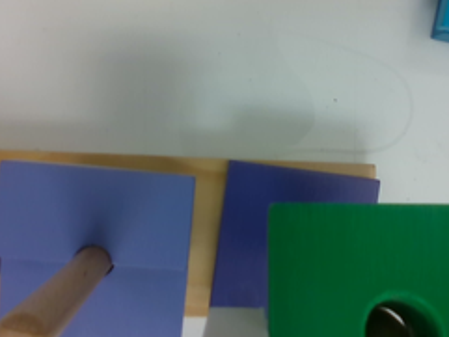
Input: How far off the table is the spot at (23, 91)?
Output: 0.0 cm
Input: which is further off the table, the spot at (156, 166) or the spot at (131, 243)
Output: the spot at (131, 243)
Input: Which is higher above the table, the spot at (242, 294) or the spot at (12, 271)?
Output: the spot at (12, 271)
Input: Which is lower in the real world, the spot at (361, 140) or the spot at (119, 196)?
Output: the spot at (361, 140)
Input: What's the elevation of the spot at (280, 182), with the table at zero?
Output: 3.8 cm
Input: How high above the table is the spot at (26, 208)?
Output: 8.9 cm
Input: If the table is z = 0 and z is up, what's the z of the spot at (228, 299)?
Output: 3.6 cm
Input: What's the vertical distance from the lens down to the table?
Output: 32.4 cm
